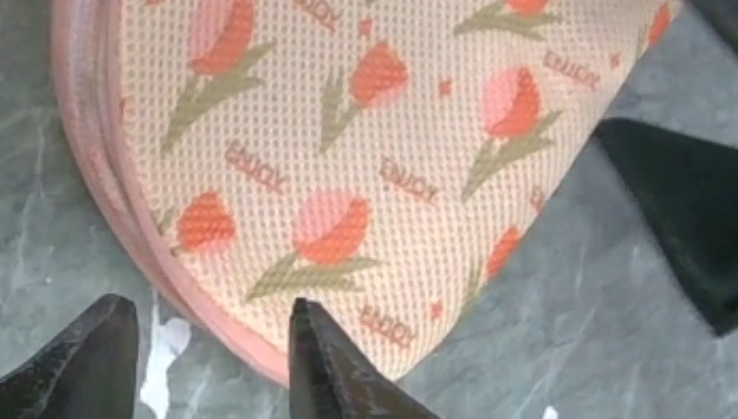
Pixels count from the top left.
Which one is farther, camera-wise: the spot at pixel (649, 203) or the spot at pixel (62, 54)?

the spot at pixel (649, 203)

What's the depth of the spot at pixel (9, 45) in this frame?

approx. 24.7 centimeters

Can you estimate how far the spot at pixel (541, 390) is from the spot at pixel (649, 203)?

approx. 9.2 centimeters

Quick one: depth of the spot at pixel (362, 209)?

approx. 29.2 centimeters

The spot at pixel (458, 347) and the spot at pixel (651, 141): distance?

approx. 10.3 centimeters

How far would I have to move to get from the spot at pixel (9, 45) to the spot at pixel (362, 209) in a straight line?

approx. 11.7 centimeters

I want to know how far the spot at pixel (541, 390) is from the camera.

approx. 38.3 centimeters

